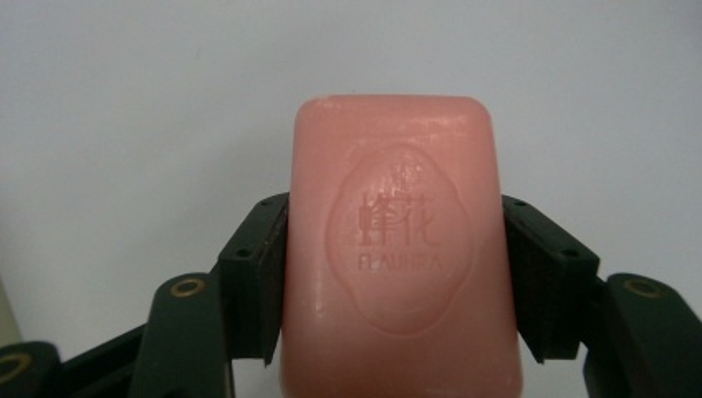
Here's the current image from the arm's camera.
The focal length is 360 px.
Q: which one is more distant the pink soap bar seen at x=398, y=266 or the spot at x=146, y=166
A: the spot at x=146, y=166
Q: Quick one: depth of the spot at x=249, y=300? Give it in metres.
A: 0.067 m
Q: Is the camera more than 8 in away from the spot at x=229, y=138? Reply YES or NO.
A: NO
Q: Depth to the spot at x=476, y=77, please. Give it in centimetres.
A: 17.6 cm
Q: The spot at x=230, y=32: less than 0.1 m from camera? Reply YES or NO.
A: NO
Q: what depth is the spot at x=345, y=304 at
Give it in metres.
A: 0.069 m
